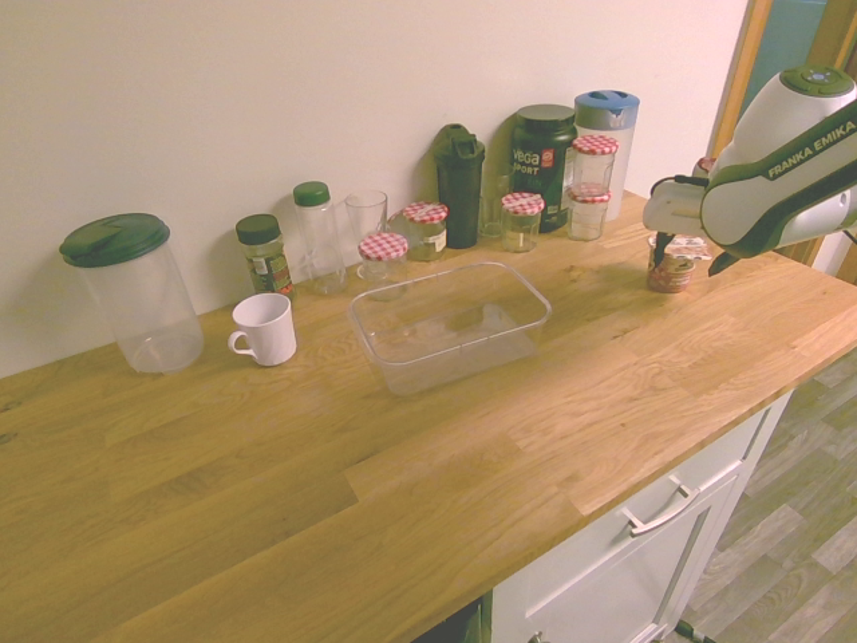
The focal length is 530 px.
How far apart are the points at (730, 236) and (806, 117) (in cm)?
14.3
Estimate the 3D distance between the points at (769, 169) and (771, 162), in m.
0.006
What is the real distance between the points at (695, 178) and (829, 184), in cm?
25.1
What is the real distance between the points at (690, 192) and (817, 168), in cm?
25.2
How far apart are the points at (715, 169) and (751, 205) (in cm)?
17.3
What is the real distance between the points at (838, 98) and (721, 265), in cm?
31.8
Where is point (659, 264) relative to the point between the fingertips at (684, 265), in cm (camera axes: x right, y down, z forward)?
-4.4, -0.1, -0.8
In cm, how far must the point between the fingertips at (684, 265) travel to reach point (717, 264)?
4.5
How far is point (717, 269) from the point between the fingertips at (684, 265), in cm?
4.6
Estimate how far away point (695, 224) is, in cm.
73.7
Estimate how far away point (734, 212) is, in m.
0.535
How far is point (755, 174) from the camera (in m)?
0.510
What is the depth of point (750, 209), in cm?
52.1
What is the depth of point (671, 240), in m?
0.785
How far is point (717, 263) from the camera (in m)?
0.823
